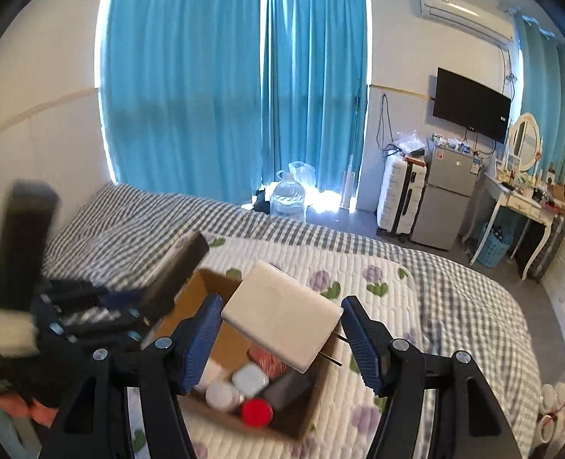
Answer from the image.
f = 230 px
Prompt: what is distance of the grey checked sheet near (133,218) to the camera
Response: 57.4 cm

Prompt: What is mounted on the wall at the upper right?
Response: It is a black flat-screen TV.

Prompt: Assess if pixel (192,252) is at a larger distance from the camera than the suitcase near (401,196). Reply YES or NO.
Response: NO

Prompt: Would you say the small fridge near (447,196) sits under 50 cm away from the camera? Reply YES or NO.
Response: NO

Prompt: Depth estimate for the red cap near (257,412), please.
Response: 20.2 cm

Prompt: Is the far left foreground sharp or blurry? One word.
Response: Blurry

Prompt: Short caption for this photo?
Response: Gripper holding a box over a bed

